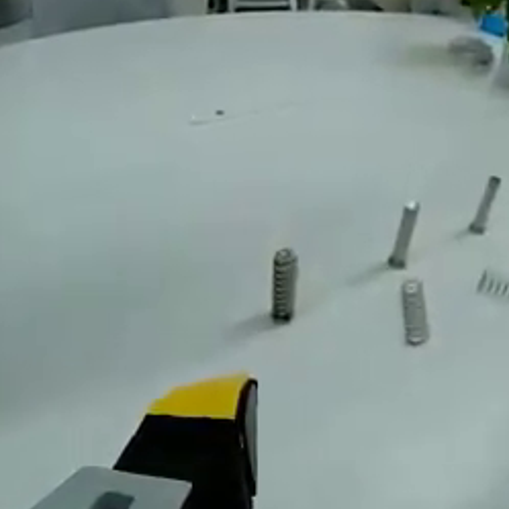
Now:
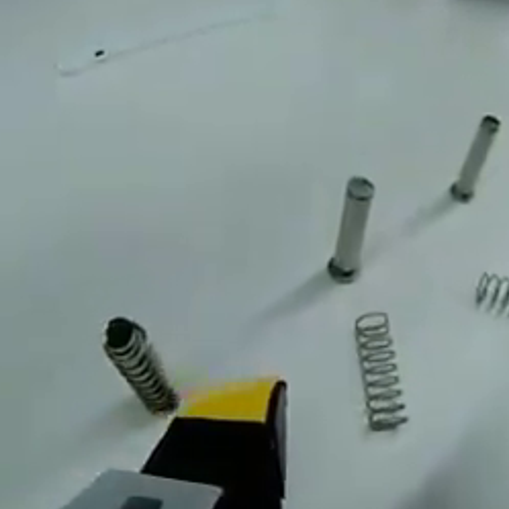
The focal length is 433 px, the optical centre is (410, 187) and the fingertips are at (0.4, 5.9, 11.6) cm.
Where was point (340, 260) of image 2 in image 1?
[396, 256]
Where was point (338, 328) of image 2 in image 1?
[391, 294]
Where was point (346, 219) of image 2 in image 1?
[402, 229]
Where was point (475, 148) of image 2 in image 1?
[485, 198]
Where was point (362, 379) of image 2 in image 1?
[404, 325]
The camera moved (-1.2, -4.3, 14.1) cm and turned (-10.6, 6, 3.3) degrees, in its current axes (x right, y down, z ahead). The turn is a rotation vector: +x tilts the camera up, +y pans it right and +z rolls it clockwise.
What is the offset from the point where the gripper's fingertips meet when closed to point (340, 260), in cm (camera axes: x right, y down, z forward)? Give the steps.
Same point in image 1: (396, 256)
Lens distortion: small
Without the rotation = (396, 256) rotated by (10.6, -6, -3.3) degrees = (352, 178)
Parallax in y = 178 - 260 = -82 px
Pixels from centre = 178 - 187 = -9 px
Depth = (focal length · move down - pixels from centre · move ahead) / parallax = (433 · (-4.3) - (-9) · 14.1) / (-82) = (-1861.9 - (-126.9)) / (-82) = -1735 / (-82) = 21.2 cm
Right of the camera = (x - centre x) · depth / focal length = (340 - 410) · 21.2 / 433 = -3.4 cm
Down from the camera = (y - centre y) · depth / focal length = (260 - 187) · 21.2 / 433 = 3.6 cm
Offset = (right, down, depth) - fingertips = (-3.4, 3.6, 21.2) - (0.4, 5.9, 11.6) = (-3.8, -2.3, 9.6) cm
Between the fingers? no
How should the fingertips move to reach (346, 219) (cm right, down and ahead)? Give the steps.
Same point in image 1: (402, 229)
Lens distortion: small
Without the rotation = (402, 229) rotated by (10.6, -6, -3.3) degrees = (356, 150)
Parallax in y = 150 - 219 = -69 px
Pixels from centre = 150 - 187 = -37 px
Depth = (focal length · move down - pixels from centre · move ahead) / parallax = (433 · (-4.3) - (-37) · 14.1) / (-69) = (-1861.9 - (-521.7)) / (-69) = -1340.2 / (-69) = 19.4 cm
Right of the camera = (x - centre x) · depth / focal length = (346 - 410) · 19.4 / 433 = -2.9 cm
Down from the camera = (y - centre y) · depth / focal length = (219 - 187) · 19.4 / 433 = 1.4 cm
Offset = (right, down, depth) - fingertips = (-2.9, 1.4, 19.4) - (0.4, 5.9, 11.6) = (-3.3, -4.5, 7.8) cm
Between the fingers? no
